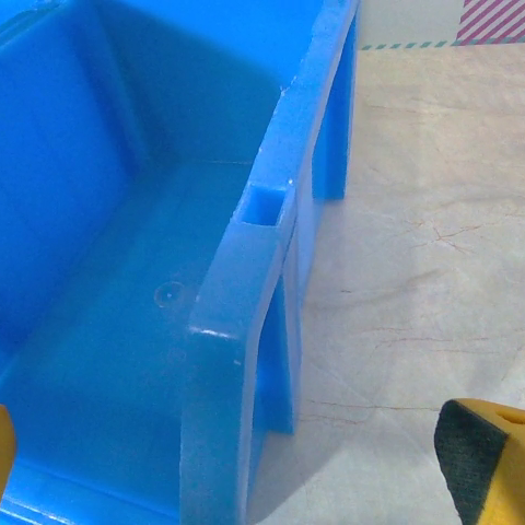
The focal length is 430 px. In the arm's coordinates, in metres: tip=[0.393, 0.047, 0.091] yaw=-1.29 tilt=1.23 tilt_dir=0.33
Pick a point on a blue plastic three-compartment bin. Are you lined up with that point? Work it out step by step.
Blue plastic three-compartment bin: at (106, 174)
Spot straight below the gripper: (226, 426)
Error right in the image ~ -0.078 m
Error up in the image ~ 0.184 m
Image right, in the arm's axes = (cos(yaw), sin(yaw)) = (cos(-1.29), sin(-1.29)) = (0.277, -0.961)
Image up, in the arm's axes = (-sin(yaw), cos(yaw)) = (0.961, 0.277)
Move = error right * image right + error up * image up = -0.078 * (0.277, -0.961) + 0.184 * (0.961, 0.277) = (0.155, 0.126) m
Target = tip + move = (0.393, 0.047) + (0.155, 0.126) = (0.548, 0.173) m
Length of the move = sqrt(0.155**2 + 0.126**2) = 0.200 m
Lined up (within 0.02 m)? 0.200 >= 0.02, so no
